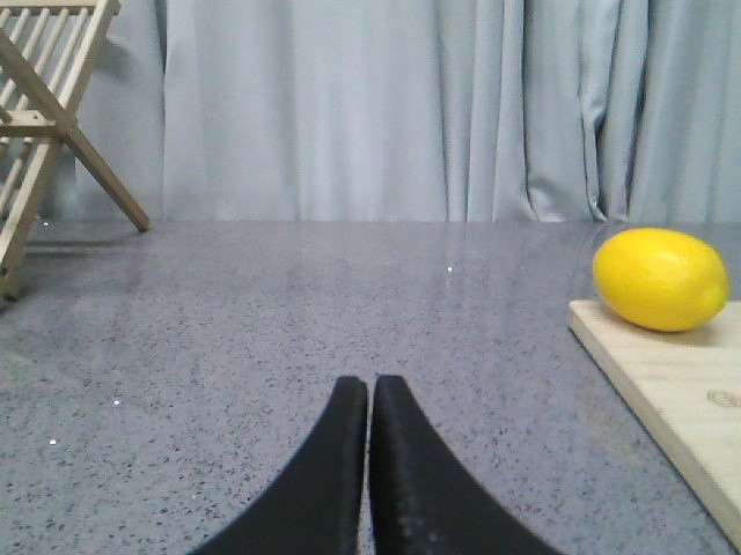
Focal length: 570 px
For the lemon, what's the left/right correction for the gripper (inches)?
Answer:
right 7.1 in
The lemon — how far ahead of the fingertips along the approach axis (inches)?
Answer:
approx. 8.8 in
